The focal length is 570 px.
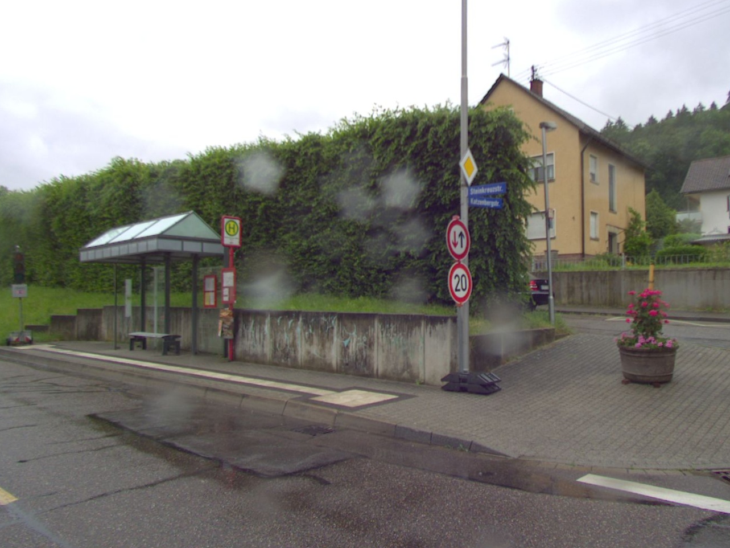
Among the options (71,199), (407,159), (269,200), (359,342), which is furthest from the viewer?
(71,199)

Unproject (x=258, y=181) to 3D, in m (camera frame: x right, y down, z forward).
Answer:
(-2.70, -2.30, 14.81)

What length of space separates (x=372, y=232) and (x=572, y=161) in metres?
16.9

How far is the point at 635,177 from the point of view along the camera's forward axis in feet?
104

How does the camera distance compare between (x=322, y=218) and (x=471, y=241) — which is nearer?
(x=471, y=241)

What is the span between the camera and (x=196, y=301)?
1693cm

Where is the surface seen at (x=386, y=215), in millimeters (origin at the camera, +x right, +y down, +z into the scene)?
(479, -1203, 12054)

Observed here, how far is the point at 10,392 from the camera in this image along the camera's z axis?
9.76m

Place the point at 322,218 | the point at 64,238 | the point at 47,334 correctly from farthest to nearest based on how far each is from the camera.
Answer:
the point at 64,238 → the point at 47,334 → the point at 322,218

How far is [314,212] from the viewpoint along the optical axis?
14.6m

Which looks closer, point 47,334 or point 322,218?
point 322,218

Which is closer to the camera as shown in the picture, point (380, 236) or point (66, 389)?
point (66, 389)

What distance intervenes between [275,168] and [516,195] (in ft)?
21.6

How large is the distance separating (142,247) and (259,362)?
11.5 feet

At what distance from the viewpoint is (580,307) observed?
687 inches

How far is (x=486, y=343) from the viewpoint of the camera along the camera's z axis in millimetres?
8528

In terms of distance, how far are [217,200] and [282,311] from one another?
6311 millimetres

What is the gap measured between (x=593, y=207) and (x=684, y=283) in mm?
11865

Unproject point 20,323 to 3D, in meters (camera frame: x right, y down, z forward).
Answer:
(-10.03, 1.42, 17.38)

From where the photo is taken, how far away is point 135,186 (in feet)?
63.6

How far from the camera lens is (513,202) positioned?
10.3 meters

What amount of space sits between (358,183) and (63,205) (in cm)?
1535

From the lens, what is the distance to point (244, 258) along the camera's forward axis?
1671cm
